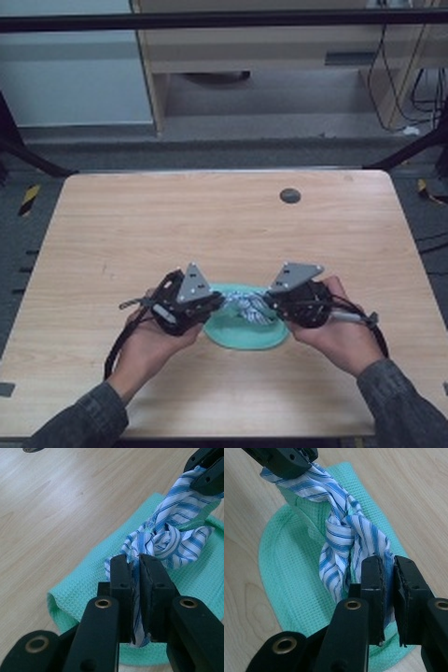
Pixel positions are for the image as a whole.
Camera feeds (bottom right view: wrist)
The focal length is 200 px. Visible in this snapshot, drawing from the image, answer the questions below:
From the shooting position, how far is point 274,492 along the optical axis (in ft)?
0.731

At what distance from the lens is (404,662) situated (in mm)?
154

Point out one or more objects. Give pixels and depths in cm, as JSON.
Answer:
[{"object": "green cloth", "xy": [288, 564], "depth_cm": 18.5}, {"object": "striped cloth", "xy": [344, 536], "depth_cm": 10.1}]

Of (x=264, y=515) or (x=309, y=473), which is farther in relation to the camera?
(x=264, y=515)

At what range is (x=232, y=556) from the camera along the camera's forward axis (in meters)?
0.189

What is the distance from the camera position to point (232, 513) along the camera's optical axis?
209mm

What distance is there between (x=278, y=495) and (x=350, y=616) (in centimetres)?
19.0

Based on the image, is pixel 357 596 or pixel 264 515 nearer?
pixel 357 596

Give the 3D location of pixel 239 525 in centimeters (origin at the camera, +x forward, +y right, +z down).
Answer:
(20.3, -8.7, -3.1)

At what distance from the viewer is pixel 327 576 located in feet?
0.362

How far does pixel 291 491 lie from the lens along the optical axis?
12.9cm

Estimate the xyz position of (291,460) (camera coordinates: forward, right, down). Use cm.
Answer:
(11.6, -2.4, -5.4)

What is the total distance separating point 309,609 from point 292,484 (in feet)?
0.306

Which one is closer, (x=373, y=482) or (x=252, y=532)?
(x=252, y=532)

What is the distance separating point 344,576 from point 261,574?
100 millimetres

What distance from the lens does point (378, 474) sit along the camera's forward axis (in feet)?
0.803

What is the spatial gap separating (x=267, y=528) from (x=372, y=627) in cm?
15.7

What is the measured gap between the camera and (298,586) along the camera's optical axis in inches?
6.94
